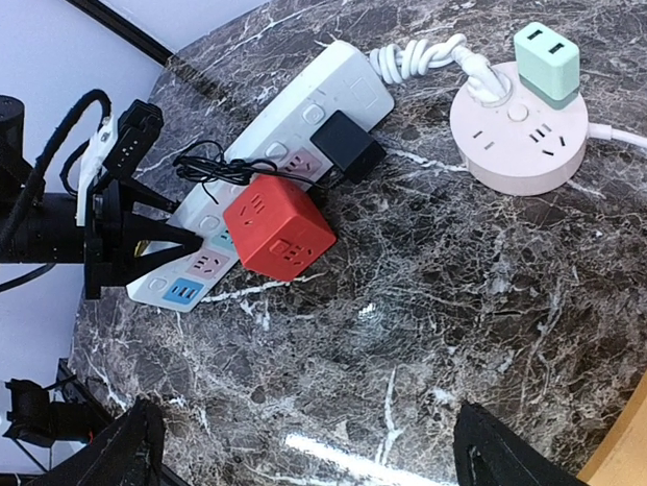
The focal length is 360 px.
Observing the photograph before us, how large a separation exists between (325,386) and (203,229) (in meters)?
0.162

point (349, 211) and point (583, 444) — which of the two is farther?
point (349, 211)

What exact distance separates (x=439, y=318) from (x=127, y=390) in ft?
1.316

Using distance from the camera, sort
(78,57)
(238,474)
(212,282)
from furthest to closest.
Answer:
1. (78,57)
2. (212,282)
3. (238,474)

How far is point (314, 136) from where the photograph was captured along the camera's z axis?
0.277 metres

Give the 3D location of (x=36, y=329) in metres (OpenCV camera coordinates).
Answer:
(-0.555, 0.165, 0.524)

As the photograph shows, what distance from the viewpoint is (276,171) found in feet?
0.904

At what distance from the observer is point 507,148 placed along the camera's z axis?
0.681 feet

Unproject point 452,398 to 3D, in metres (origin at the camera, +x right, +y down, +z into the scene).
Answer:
(0.084, 0.100, 0.205)

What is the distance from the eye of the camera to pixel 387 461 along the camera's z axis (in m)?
0.212

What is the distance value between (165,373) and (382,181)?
12.26 inches

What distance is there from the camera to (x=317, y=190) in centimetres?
32.1

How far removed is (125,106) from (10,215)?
2.005 ft

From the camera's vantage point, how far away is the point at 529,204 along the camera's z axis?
0.216 meters

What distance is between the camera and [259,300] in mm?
317

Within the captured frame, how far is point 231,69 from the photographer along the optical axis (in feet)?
1.611

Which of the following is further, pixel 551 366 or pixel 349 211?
pixel 349 211
